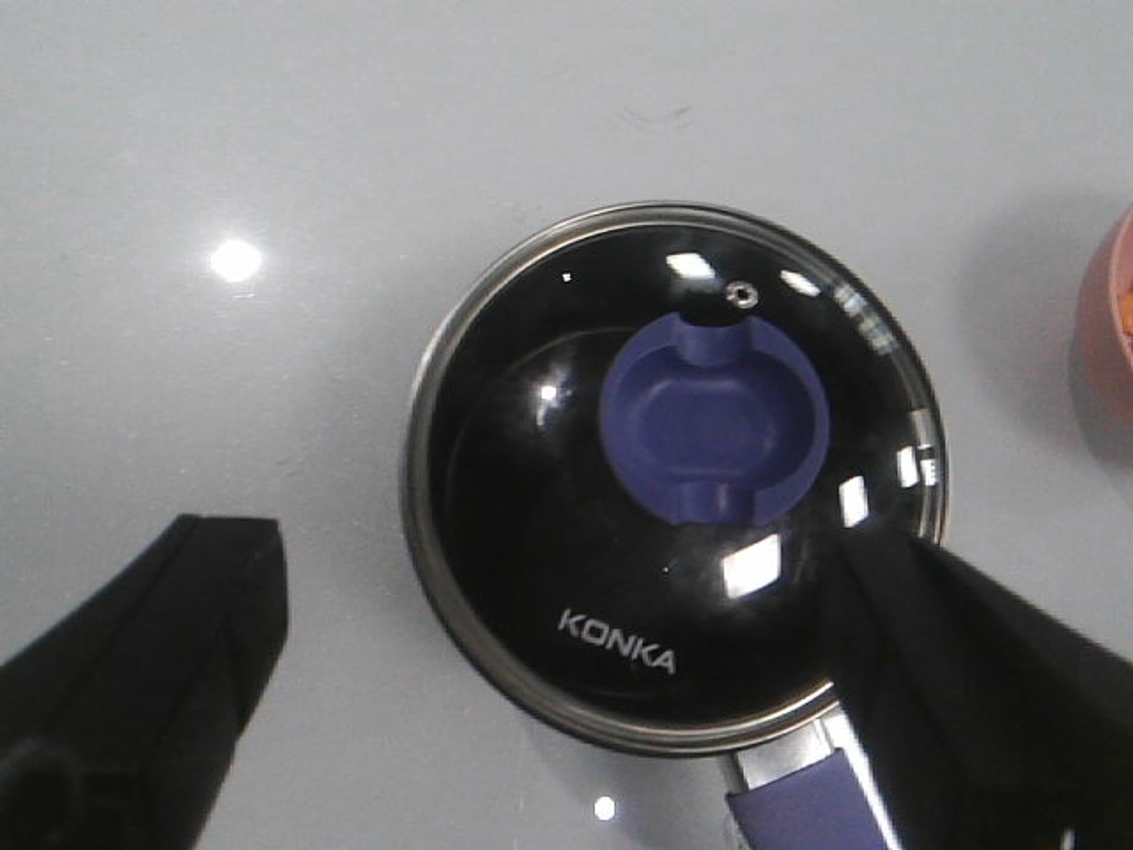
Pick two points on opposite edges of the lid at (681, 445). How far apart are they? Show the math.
Actual size ≈ 17.6 cm
Endpoints: (517, 700), (811, 245)
Size in pixels = √((811 − 517)² + (700 − 245)²) = 542 px
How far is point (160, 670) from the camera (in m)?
0.079
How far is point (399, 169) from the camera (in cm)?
39.4
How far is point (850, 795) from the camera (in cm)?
25.8
